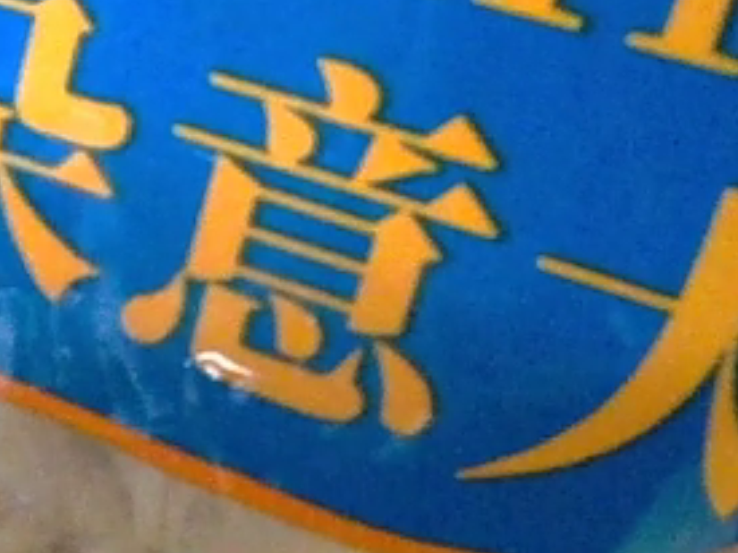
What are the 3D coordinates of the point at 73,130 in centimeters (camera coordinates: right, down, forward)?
(-1.7, -0.8, 5.9)

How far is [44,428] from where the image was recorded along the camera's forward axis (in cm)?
6.5

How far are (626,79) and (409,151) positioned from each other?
11 millimetres

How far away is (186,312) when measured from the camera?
62mm

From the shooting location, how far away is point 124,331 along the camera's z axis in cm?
6.3

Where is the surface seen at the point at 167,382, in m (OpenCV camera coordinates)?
(-0.012, 0.007, 0.063)

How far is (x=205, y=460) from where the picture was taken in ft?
0.21

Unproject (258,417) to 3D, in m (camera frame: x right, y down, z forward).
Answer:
(-0.007, 0.009, 0.063)

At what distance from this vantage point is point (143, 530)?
66 millimetres

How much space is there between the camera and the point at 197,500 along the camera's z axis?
0.214ft

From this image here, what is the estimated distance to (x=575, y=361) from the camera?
0.196ft

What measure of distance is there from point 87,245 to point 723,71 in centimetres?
3.6

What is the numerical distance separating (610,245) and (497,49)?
12 millimetres

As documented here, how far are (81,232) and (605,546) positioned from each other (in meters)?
0.04

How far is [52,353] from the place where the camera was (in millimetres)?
64

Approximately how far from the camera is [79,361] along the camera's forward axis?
0.06 m
